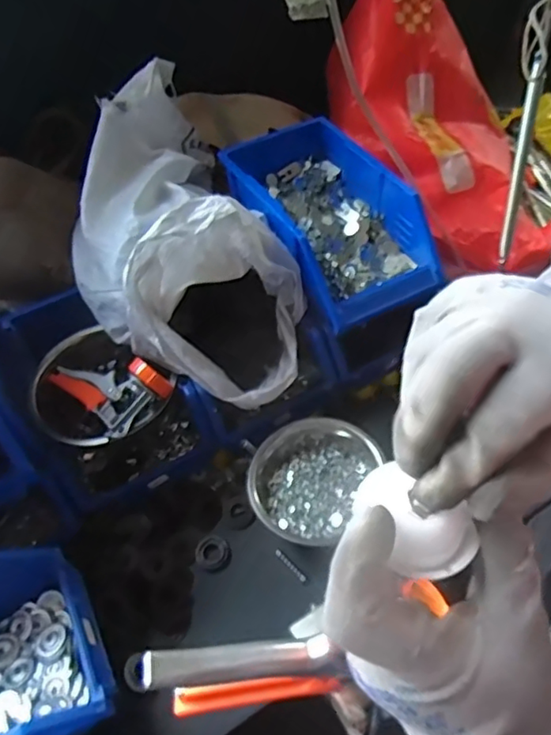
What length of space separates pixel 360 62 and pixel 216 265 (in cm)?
48.2

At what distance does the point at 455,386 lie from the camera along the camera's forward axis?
195mm

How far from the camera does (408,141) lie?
96.1 centimetres

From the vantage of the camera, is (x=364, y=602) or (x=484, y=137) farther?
(x=484, y=137)

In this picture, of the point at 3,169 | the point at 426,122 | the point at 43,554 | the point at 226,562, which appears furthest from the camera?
the point at 426,122

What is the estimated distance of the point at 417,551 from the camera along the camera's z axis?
21.3 centimetres

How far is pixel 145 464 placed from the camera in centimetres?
84.7

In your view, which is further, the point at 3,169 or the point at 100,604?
the point at 3,169

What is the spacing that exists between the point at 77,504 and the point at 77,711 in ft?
0.81

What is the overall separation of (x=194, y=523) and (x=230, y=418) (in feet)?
0.51

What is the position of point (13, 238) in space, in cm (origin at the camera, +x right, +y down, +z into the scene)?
(-38.8, -19.3, 86.4)

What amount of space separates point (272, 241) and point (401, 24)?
1.626 ft

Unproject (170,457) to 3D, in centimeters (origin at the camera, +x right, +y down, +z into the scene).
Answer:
(-15.1, 13.0, 83.6)

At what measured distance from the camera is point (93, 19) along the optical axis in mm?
951

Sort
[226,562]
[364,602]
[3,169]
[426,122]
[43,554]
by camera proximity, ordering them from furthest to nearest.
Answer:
[426,122] → [3,169] → [226,562] → [43,554] → [364,602]

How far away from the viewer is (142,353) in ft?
2.52

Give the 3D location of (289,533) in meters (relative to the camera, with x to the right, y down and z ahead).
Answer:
(0.019, 0.218, 0.757)

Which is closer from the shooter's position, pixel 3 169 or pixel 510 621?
pixel 510 621

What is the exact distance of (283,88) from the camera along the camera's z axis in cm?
108.0

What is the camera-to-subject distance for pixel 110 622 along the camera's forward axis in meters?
0.71

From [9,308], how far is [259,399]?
43.9 centimetres

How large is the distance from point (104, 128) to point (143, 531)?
0.58 m

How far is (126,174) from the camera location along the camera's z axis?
874 mm
